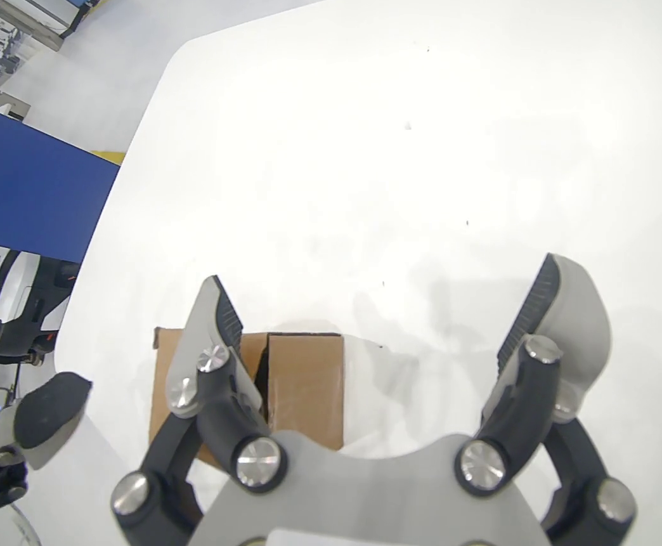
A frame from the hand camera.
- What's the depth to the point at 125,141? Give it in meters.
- 2.226 m
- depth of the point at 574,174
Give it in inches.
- 6.9 in
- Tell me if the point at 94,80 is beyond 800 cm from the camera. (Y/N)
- N
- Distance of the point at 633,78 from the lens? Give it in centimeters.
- 16.5 cm
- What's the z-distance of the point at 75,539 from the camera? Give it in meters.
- 1.382 m
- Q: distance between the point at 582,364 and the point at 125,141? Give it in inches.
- 110.3 in
